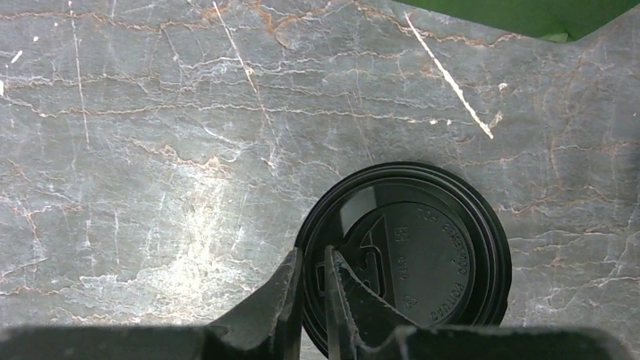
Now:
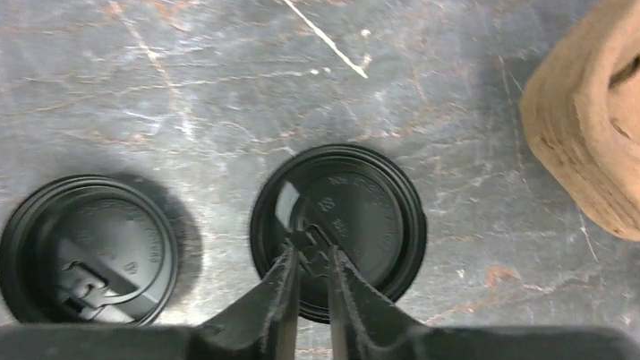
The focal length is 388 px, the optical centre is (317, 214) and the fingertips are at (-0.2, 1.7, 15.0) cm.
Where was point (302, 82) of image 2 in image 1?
[416, 132]
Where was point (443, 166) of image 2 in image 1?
[563, 257]
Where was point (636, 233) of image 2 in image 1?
out of view
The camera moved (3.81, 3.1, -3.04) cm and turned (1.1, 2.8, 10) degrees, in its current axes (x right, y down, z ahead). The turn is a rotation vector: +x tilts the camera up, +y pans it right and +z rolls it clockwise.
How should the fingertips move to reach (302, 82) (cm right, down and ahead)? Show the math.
Same point in image 1: (416, 132)
Lens distortion: small
Corrected for the turn = (416, 132) rotated by (-1.1, -2.8, -10) degrees = (381, 126)
Shift in x = 381 - 302 = 79 px
Pixels from centre = 381 - 317 = 64 px
Depth = (focal length * move right - pixels from centre * move ahead) / shift = (388 * 3.81 - 64 * (-3.04)) / 79 = (1478.28 - (-194.56)) / 79 = 1672.84 / 79 = 21.2 cm
Right of the camera = (x - centre x) * depth / focal length = (302 - 317) * 21.2 / 388 = -0.8 cm
Down from the camera = (y - centre y) * depth / focal length = (82 - 214) * 21.2 / 388 = -7.2 cm
From the fingertips = (right, down, depth) - fingertips = (-0.8, -7.2, 21.2) - (-0.2, 1.7, 15.0) = (-0.6, -8.9, 6.2) cm
Between the fingers? no
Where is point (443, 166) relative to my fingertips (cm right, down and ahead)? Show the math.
Same point in image 1: (563, 257)
Lens distortion: small
Corrected for the turn = (563, 257) rotated by (-1.1, -2.8, -10) degrees = (542, 223)
Shift in x = 542 - 443 = 99 px
Pixels from centre = 542 - 317 = 225 px
Depth = (focal length * move right - pixels from centre * move ahead) / shift = (388 * 3.81 - 225 * (-3.04)) / 99 = (1478.28 - (-684)) / 99 = 2162.28 / 99 = 21.8 cm
Right of the camera = (x - centre x) * depth / focal length = (443 - 317) * 21.8 / 388 = 7.1 cm
Down from the camera = (y - centre y) * depth / focal length = (166 - 214) * 21.8 / 388 = -2.7 cm
From the fingertips = (right, down, depth) - fingertips = (7.1, -2.7, 21.8) - (-0.2, 1.7, 15.0) = (7.3, -4.4, 6.8) cm
Between the fingers? no
